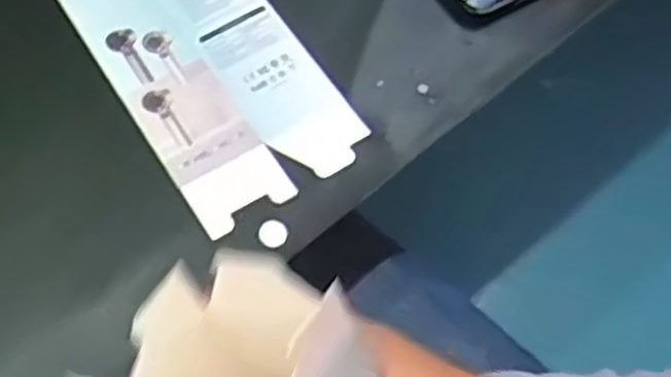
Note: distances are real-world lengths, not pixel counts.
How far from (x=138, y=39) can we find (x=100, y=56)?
0.027 metres

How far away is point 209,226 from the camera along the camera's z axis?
17.32 inches

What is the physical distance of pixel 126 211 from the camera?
1.467 feet

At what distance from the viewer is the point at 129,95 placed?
463 millimetres

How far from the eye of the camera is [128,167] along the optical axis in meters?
0.453

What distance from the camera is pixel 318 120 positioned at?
0.479 metres

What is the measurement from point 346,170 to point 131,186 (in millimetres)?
126

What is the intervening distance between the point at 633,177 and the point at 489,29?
1271mm

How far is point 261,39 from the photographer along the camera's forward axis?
19.33 inches

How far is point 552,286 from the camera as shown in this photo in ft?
6.059

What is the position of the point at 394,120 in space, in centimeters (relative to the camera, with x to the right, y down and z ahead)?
(3.2, -4.2, 49.1)

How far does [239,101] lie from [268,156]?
41 mm

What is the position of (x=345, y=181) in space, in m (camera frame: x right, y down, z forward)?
(0.003, -0.004, 0.468)

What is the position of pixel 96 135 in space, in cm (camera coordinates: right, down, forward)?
(-14.5, -3.2, 46.0)

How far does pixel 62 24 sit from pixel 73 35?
14 millimetres

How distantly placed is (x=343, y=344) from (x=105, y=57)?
27.5 cm

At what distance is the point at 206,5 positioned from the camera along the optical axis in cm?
49.9

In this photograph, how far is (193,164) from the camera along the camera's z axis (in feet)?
1.489
